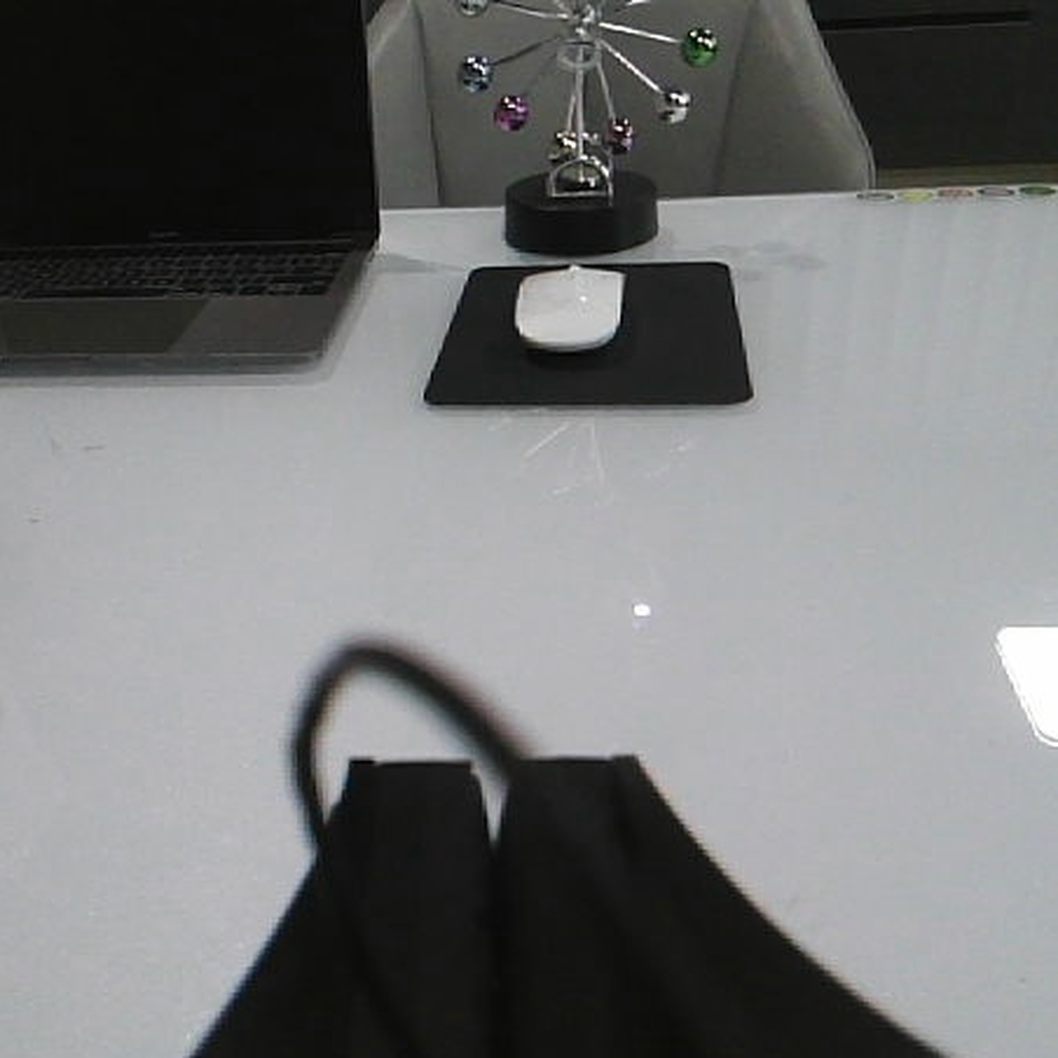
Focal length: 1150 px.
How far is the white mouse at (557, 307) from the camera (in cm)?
62.5
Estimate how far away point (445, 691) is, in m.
0.388
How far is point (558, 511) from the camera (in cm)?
48.4
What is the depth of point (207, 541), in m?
0.480
